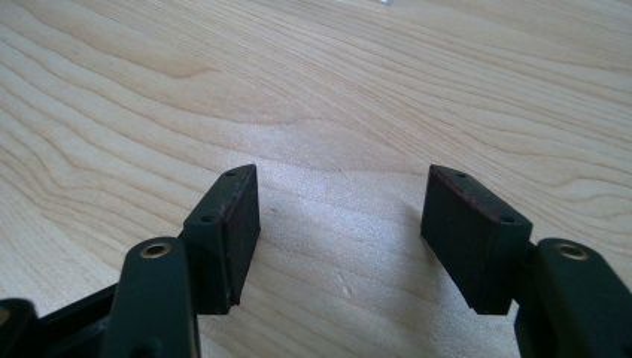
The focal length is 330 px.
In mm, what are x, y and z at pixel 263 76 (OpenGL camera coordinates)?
(-24, 46, -146)

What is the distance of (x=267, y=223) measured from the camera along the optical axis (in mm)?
114

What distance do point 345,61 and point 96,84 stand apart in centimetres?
11.3

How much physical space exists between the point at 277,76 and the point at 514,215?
11.2 cm

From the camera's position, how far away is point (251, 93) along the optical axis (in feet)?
0.466

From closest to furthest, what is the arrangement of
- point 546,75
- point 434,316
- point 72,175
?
point 434,316, point 72,175, point 546,75

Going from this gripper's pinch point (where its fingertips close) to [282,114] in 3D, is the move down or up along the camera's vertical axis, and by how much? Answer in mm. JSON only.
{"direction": "up", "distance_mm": 34}

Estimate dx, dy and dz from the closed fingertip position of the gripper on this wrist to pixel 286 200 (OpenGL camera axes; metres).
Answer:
(-0.019, -0.001, -0.005)

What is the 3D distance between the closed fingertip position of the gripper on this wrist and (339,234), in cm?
1.3

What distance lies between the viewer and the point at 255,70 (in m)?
0.148

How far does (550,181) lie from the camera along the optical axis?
12.1 centimetres

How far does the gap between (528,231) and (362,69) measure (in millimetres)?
105

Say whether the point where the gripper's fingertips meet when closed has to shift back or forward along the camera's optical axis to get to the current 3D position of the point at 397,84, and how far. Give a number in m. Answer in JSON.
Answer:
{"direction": "forward", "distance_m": 0.032}

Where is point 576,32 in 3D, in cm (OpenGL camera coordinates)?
(13.0, 7.3, -16.1)

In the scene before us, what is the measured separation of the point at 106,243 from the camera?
0.361 feet

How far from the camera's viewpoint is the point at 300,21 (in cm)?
16.4

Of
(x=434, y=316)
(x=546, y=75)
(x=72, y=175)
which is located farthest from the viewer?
(x=546, y=75)

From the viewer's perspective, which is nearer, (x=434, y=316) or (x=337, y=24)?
(x=434, y=316)

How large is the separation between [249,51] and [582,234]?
153 mm

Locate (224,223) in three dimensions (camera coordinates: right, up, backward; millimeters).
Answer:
(-19, -9, -68)

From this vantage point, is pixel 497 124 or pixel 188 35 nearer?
pixel 497 124

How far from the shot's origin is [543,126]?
0.437ft

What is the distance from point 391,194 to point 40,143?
14.0 centimetres

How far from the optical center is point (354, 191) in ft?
0.391

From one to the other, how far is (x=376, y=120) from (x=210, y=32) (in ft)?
0.312

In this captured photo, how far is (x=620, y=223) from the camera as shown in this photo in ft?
0.370

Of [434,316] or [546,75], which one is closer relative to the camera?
[434,316]
